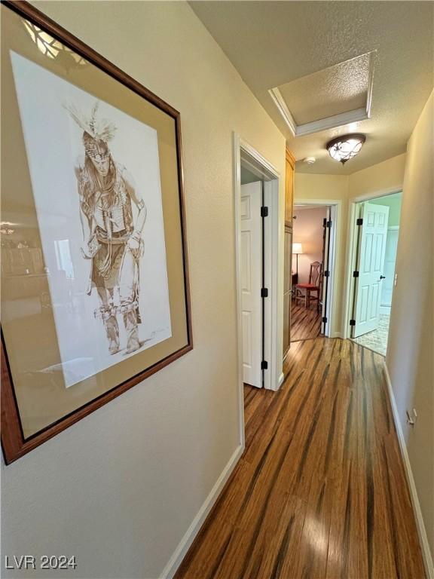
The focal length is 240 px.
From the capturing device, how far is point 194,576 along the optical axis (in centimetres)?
111

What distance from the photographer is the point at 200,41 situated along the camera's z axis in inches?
42.8

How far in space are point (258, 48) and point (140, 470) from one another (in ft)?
6.68

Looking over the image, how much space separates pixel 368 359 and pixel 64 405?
3.59 m

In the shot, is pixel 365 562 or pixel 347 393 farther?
pixel 347 393

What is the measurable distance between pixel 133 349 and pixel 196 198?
0.73 metres

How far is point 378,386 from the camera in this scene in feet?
8.48

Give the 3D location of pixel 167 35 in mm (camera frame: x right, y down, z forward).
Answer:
(-189, -975, 905)

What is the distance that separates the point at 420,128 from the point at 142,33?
2.30 m

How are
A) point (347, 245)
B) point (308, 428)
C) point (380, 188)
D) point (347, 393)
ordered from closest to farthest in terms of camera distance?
point (308, 428)
point (347, 393)
point (380, 188)
point (347, 245)

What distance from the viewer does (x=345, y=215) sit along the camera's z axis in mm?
3578

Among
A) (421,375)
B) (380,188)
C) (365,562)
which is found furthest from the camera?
(380,188)

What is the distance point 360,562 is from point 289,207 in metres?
2.72

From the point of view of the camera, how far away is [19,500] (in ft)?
1.80

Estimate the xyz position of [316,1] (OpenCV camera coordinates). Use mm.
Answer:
(422, -1228, 1006)

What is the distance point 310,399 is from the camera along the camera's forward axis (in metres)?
2.38

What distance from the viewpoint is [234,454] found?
1652mm

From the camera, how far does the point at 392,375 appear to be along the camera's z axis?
2.39 meters

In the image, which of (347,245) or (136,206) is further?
(347,245)

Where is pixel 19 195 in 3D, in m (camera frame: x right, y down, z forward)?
(-0.43, -0.21, 0.52)

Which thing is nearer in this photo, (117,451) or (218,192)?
(117,451)

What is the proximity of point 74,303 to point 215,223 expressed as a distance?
85cm

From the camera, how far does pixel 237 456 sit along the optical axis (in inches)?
66.4
